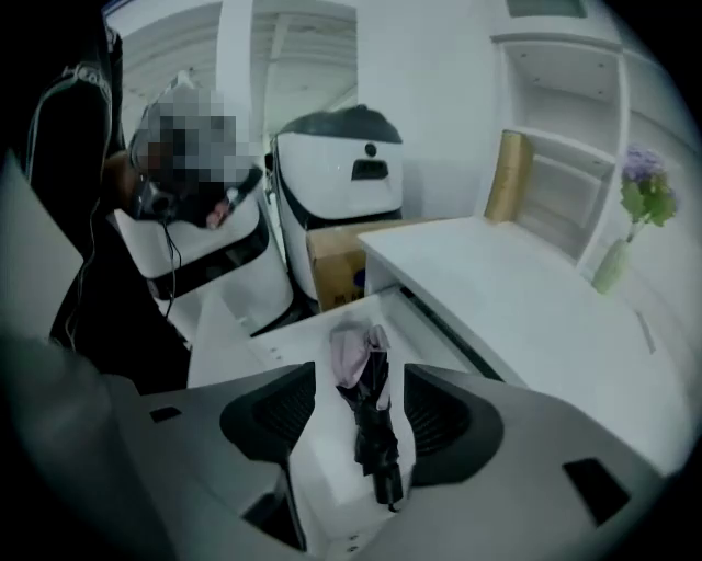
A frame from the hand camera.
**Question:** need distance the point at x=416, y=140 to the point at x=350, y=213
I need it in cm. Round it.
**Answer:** 58 centimeters.

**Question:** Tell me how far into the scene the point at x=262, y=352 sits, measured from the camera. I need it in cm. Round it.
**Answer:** 27 centimeters.

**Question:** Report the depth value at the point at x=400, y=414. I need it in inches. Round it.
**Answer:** 8 inches.

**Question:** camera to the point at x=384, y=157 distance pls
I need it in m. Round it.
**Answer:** 0.58 meters.

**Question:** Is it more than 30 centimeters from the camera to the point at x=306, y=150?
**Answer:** Yes.

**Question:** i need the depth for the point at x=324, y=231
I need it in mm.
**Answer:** 469 millimeters.

